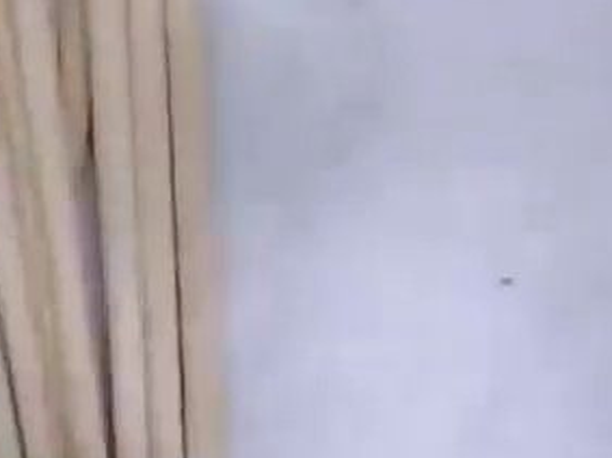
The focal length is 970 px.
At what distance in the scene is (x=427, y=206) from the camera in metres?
0.15

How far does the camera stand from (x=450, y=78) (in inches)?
5.91

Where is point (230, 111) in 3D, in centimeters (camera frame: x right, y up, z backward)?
(-1.2, 1.8, -15.3)

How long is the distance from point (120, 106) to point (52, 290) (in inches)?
1.29

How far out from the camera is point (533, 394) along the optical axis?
0.16m

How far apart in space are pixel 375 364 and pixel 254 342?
0.02m

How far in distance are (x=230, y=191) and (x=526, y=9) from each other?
5.1 cm

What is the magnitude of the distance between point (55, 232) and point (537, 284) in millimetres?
77

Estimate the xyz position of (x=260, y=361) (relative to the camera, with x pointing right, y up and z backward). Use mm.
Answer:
(-7, -22, -161)

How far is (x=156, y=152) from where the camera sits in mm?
154

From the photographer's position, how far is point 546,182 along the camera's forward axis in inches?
6.01

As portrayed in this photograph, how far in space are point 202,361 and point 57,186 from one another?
0.04m

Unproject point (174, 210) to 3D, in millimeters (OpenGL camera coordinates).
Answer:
(-21, 3, -157)

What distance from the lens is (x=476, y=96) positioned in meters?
0.15

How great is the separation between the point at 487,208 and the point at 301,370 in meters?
0.04

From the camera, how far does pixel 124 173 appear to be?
0.15 metres

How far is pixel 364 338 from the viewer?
159 mm

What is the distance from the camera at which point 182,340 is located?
161mm
